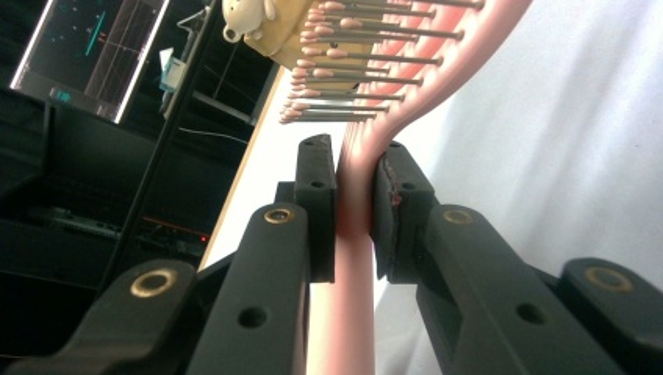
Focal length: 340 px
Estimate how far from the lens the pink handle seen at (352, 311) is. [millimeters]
103
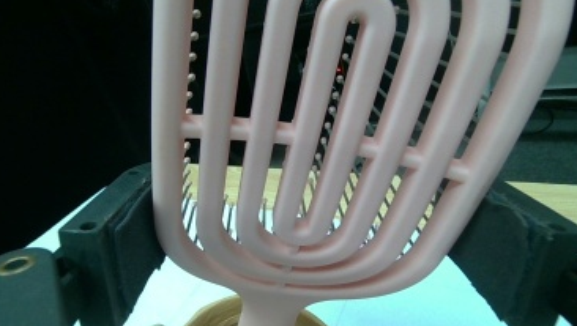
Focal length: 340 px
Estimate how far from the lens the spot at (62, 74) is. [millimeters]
991
